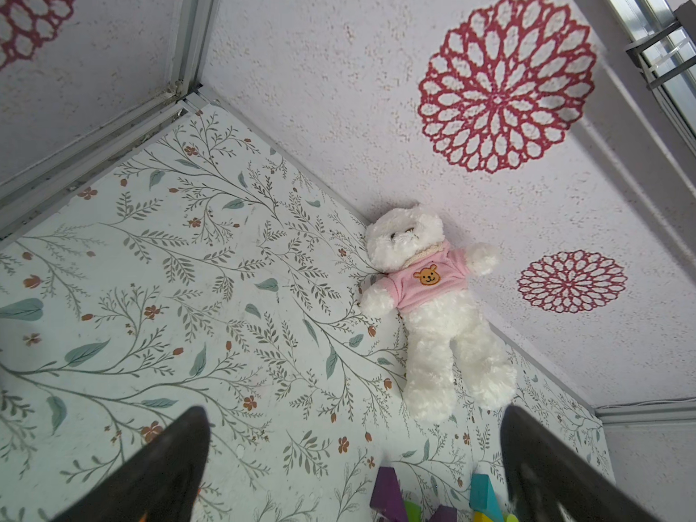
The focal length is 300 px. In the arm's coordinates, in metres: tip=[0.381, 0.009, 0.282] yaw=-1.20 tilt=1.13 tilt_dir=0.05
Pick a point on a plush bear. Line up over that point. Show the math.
Plush bear: pixel (435, 339)
Spot straight below the gripper: (199, 443)
Error right in the image ~ 0.276 m
Error up in the image ~ 0.125 m
Image right, in the arm's axes = (cos(yaw), sin(yaw)) = (cos(-1.20), sin(-1.20)) = (0.362, -0.932)
Image up, in the arm's axes = (-sin(yaw), cos(yaw)) = (0.932, 0.362)
Move = error right * image right + error up * image up = 0.276 * (0.362, -0.932) + 0.125 * (0.932, 0.362) = (0.216, -0.212) m
Goal = tip + move = (0.381, 0.009) + (0.216, -0.212) = (0.597, -0.203) m
Length of the move = sqrt(0.216**2 + (-0.212)**2) = 0.303 m
Lined up before the move (within 0.02 m)? 0.303 >= 0.02, so no
